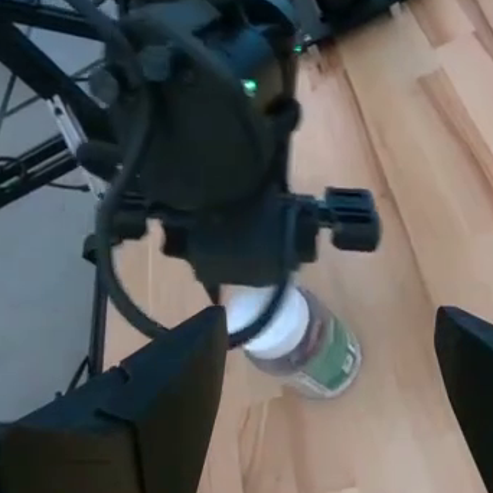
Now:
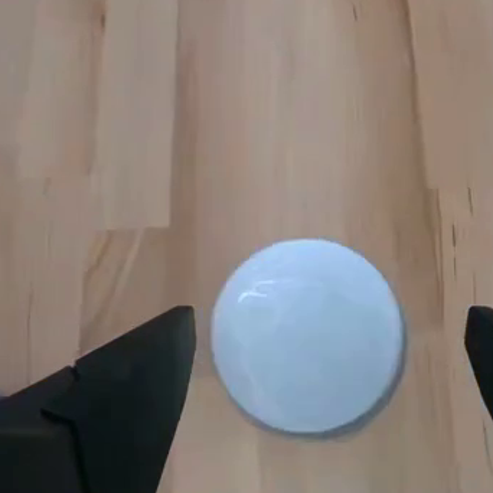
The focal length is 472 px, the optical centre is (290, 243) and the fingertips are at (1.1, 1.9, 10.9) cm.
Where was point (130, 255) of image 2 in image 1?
[262, 421]
